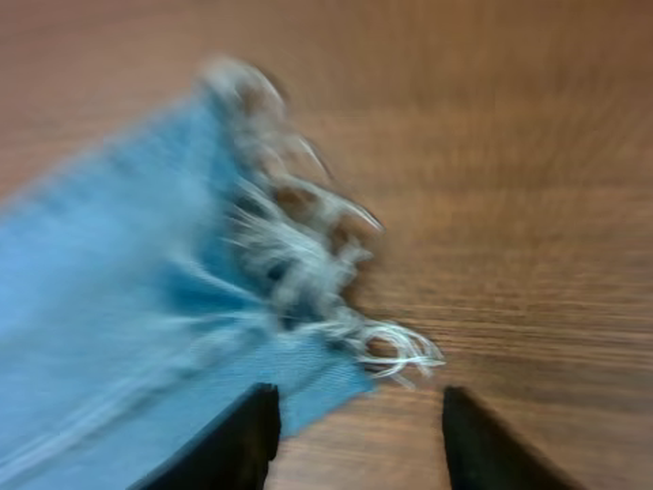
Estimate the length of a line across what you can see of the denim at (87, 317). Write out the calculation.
Actual span ≈ 12.9 cm
Endpoints: (21, 195), (164, 459)
Span in pixels = √((164 - 21)² + (459 - 195)²) = 300 px
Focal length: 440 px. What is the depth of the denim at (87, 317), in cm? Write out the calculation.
Distance = focal length · actual span / span in pixels = 440 · 12.9 / 300 = 18.9 cm
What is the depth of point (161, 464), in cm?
17.6
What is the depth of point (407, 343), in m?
0.146
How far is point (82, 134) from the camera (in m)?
0.181
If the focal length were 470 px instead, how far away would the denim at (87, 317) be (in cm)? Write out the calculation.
Distance = focal length · actual span / span in pixels = 470 · 12.9 / 300 = 20.2 cm
